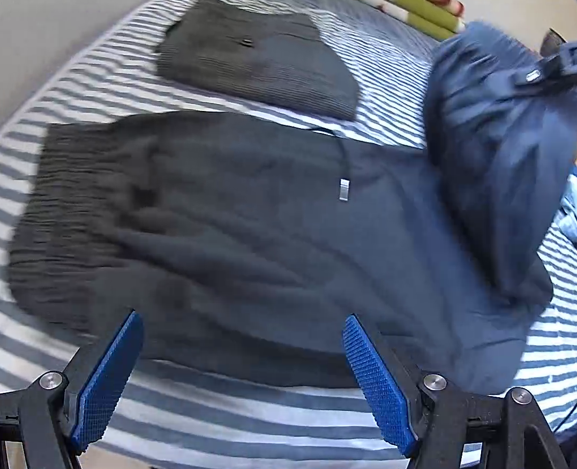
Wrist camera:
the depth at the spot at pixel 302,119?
about 38.9 cm

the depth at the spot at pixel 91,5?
about 33.9 cm

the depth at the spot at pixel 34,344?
about 17.3 cm

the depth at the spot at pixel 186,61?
about 34.4 cm

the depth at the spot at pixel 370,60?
about 64.9 cm

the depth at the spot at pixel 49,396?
about 5.8 cm

